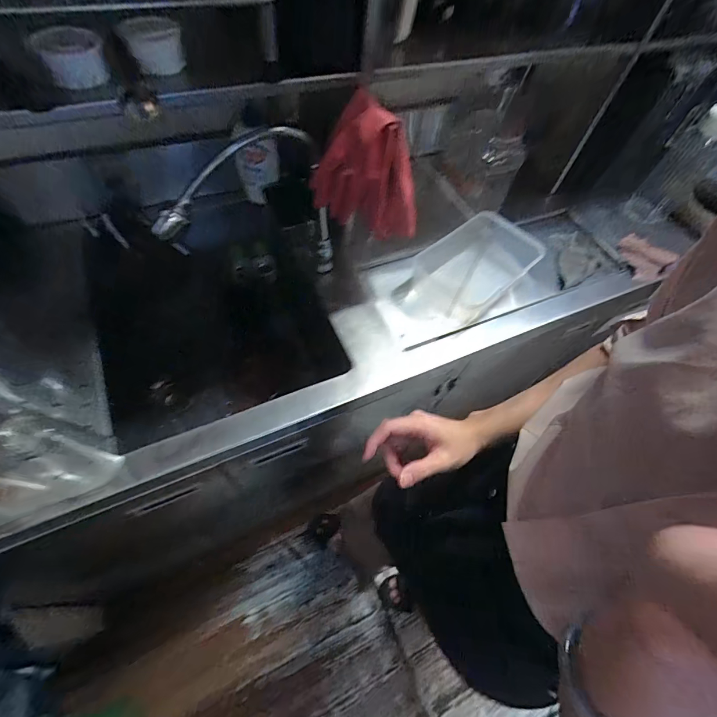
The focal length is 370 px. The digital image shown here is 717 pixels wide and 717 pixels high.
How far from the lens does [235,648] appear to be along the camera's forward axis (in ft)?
3.57

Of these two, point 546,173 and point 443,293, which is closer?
point 443,293

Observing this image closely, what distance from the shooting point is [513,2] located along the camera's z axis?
57.5cm

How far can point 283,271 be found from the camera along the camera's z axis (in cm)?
94.4

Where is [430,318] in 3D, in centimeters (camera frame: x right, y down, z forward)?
(14.7, -8.1, 75.2)

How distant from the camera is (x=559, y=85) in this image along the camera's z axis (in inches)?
30.34

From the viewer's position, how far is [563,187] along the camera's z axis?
3.509ft

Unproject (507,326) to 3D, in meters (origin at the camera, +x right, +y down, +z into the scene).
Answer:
(0.295, -0.064, 0.734)

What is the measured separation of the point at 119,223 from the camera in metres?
0.76

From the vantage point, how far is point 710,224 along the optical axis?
0.91 metres

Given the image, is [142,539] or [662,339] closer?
[662,339]

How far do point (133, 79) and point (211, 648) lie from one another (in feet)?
4.44

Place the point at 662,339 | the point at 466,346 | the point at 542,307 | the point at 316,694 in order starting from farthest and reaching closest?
the point at 316,694 > the point at 542,307 > the point at 466,346 > the point at 662,339

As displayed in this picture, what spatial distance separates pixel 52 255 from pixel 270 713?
1.27m

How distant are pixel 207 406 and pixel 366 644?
2.801ft

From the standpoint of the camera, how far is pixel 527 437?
0.39 meters

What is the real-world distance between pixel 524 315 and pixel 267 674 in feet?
3.94

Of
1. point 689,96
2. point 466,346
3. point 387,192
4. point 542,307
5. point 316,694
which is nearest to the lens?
point 387,192

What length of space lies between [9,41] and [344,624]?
55.45 inches

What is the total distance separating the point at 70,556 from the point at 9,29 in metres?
1.09

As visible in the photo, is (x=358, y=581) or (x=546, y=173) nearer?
(x=546, y=173)

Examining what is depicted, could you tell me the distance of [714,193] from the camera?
0.87 meters

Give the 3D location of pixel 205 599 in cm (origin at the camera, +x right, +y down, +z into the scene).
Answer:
(-47.3, 74.3, 114.4)
